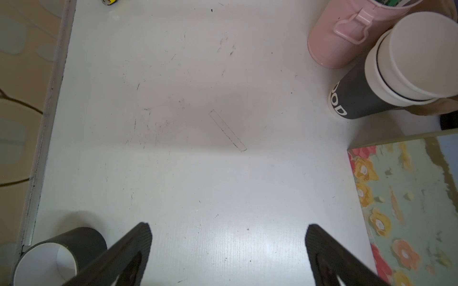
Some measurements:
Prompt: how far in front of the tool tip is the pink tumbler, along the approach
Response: The fingertips would draw level with the pink tumbler after a forward move of 19.3 centimetres.

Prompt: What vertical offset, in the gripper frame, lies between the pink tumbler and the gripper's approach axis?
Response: Seen from the wrist camera, the pink tumbler sits off the gripper axis vertically, at 12.6 centimetres up.

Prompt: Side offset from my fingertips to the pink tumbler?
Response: The left/right gap between the gripper fingers and the pink tumbler measures 16.6 centimetres right.

